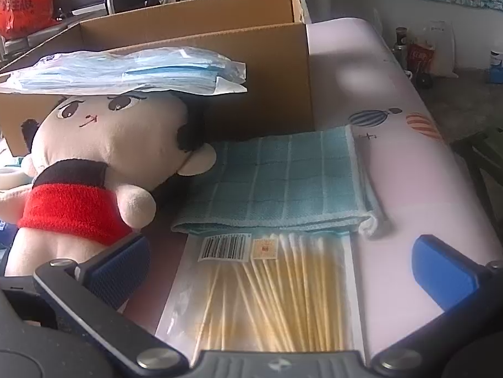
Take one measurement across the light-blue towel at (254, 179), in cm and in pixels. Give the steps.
True span ~ 15.7 cm
Opposite edges: (192, 179), (367, 181)
Span in the image = sqrt((367 - 192)**2 + (181 - 179)**2) = 175 px
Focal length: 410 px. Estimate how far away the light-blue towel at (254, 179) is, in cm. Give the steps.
Distance from the camera = focal length * true span / span in the image = 410 * 15.7 / 175 = 36.8 cm
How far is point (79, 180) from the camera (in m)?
0.259
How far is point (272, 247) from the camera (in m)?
0.286
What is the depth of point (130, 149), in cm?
28.4
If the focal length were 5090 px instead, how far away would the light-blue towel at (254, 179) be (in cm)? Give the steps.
Distance from the camera = focal length * true span / span in the image = 5090 * 15.7 / 175 = 456.6 cm
